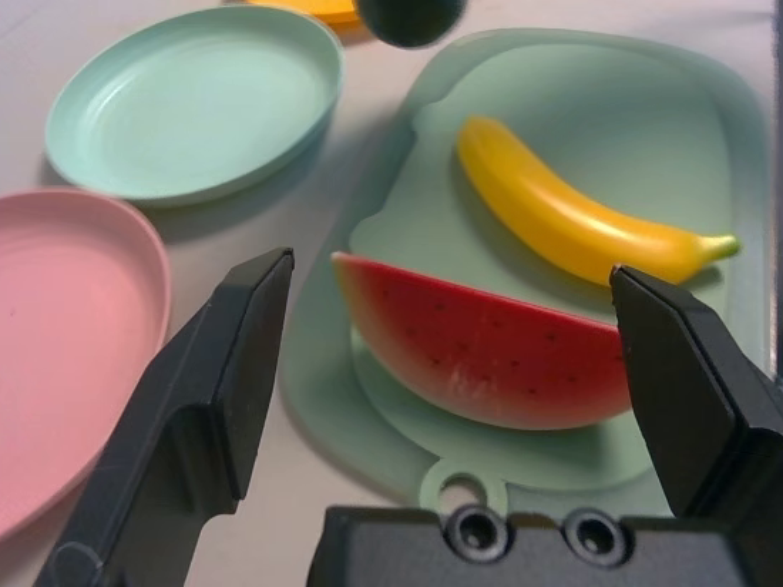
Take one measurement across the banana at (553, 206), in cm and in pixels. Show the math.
Actual size ≈ 12.3 cm
Endpoints: (460, 161), (693, 274)
Apparent size = √((693 − 460)² + (274 − 161)²) = 259 px
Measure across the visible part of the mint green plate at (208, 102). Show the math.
Actual size ≈ 18.2 cm
Endpoints: (47, 156), (342, 58)
Apparent size = √((342 − 47)² + (156 − 58)²) = 311 px
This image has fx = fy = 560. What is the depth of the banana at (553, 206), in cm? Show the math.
Distance = focal length × actual size ÷ apparent size = 560 × 12.3 ÷ 259 = 26.6 cm
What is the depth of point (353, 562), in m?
0.057
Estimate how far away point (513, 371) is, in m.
0.194
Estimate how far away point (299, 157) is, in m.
0.334
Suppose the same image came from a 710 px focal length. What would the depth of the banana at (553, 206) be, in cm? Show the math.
Distance = focal length × actual size ÷ apparent size = 710 × 12.3 ÷ 259 = 33.7 cm
